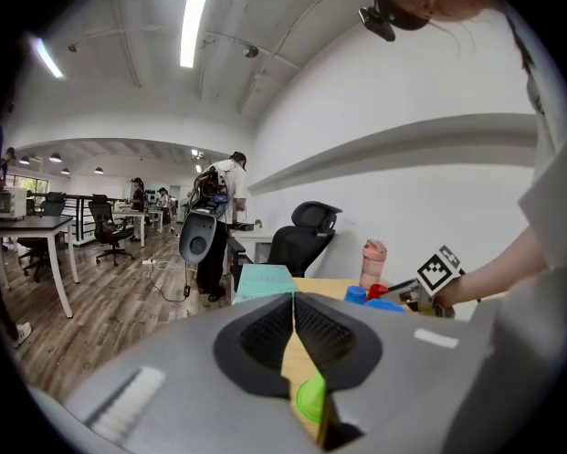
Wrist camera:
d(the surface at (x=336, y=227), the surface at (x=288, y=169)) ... 0.82 metres.
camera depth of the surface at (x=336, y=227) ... 0.97 metres.
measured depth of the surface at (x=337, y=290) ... 0.43 metres.
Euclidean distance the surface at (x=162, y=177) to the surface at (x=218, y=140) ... 2.89 metres.
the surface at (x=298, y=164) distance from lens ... 1.23 metres.
